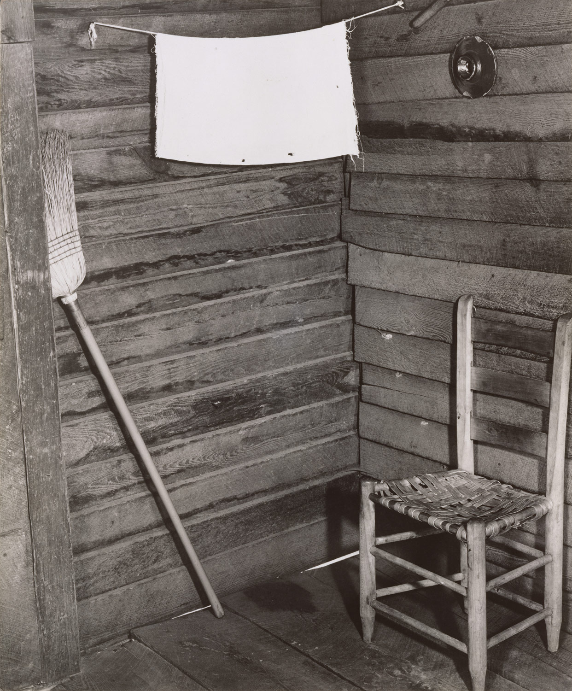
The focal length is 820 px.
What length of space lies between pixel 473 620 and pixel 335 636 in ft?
1.94

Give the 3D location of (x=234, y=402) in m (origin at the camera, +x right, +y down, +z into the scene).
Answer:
(-0.18, 0.20, 2.88)

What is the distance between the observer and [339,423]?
3.19 m

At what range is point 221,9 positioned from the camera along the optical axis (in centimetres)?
264

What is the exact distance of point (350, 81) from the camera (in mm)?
2727

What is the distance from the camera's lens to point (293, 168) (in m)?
2.90

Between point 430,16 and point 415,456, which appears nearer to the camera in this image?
point 430,16

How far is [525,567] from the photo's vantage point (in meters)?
2.38

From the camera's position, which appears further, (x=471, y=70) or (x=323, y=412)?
(x=323, y=412)

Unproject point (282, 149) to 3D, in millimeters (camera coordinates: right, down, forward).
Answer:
(-11, -647, 2701)

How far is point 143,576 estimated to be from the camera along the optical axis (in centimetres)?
274

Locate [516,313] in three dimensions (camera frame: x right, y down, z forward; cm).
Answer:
(72, -10, 256)

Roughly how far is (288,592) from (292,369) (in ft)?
2.66

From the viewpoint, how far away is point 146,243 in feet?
8.54

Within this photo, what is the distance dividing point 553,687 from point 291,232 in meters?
1.68

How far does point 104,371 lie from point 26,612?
2.35 ft

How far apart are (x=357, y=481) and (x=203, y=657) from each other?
0.98 metres

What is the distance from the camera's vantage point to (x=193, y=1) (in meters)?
2.58

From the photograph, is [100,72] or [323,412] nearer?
[100,72]

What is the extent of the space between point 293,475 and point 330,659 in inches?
28.8

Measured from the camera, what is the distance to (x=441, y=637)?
2289 millimetres
